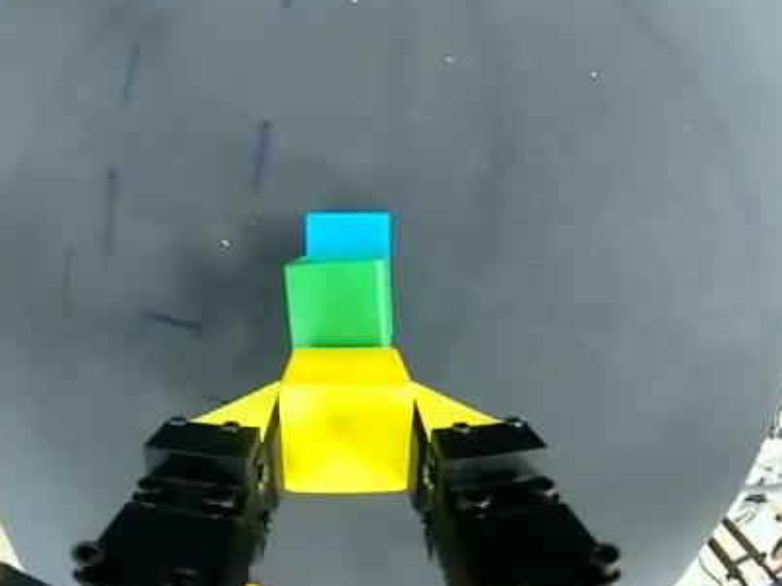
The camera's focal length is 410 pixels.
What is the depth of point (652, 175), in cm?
15.8
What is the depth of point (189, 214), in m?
0.187
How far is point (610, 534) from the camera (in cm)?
16.9
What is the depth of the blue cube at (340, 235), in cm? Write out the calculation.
Real size ≈ 3.0 cm
Edge pixels: (307, 235), (391, 235)
Apparent size = 391 - 307 = 84 px
Depth = focal length · real size / apparent size = 410 · 3.0 / 84 = 14.6 cm
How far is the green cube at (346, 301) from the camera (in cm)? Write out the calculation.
Real size ≈ 3.1 cm
Edge pixels: (288, 303), (391, 301)
Apparent size = √((391 - 288)² + (303 - 301)²) = 103 px
Depth = focal length · real size / apparent size = 410 · 3.1 / 103 = 12.3 cm
